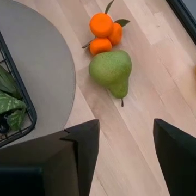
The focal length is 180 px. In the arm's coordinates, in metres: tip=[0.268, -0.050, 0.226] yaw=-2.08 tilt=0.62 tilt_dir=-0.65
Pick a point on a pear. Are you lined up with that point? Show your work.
Pear: pixel (111, 70)
Spot straight below the gripper: (99, 138)
Gap right in the image ~ 0.014 m
Gap up in the image ~ 0.111 m
Image right, in the arm's axes = (cos(yaw), sin(yaw)) = (cos(-2.08), sin(-2.08)) = (-0.487, -0.873)
Image up, in the arm's axes = (-sin(yaw), cos(yaw)) = (0.873, -0.487)
Move = gap right * image right + gap up * image up = 0.014 * (-0.487, -0.873) + 0.111 * (0.873, -0.487) = (0.090, -0.066) m
Goal = tip + move = (0.268, -0.050) + (0.090, -0.066) = (0.358, -0.116) m
Distance to move = sqrt(0.090**2 + (-0.066)**2) = 0.112 m
Lined up (within 0.02 m)? 0.112 >= 0.02, so no
